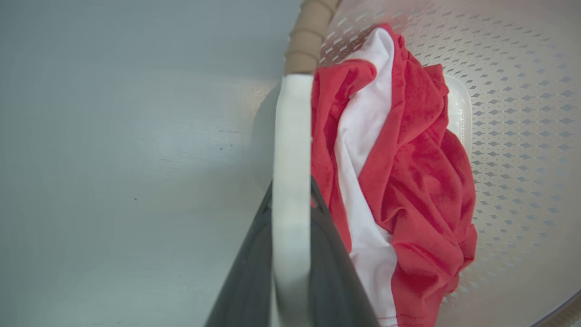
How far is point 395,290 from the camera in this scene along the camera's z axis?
0.482 ft

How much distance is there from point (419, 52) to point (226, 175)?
215 mm

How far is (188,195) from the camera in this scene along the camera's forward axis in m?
0.217

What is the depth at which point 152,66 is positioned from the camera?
0.637ft

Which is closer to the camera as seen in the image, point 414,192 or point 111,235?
point 414,192

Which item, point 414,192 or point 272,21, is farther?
point 272,21

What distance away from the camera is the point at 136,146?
0.656ft

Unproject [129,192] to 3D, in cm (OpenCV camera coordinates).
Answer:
(-15.1, 1.7, 20.4)

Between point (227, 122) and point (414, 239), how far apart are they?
0.606 feet

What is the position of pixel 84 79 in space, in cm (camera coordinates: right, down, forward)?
(-17.8, -8.1, 18.1)

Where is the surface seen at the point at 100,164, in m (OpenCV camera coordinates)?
(-0.172, -0.009, 0.194)

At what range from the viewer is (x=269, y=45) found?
215 millimetres

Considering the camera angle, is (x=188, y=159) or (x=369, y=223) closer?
(x=369, y=223)

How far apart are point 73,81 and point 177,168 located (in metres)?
0.112

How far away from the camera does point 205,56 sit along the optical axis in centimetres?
20.3

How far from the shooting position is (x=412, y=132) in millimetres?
150

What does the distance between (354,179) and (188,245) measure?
18.2cm

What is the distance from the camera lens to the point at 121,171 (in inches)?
7.86

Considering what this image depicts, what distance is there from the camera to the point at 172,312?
22.8cm

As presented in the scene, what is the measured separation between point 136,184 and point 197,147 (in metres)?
0.065

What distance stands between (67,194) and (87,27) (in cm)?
14.6
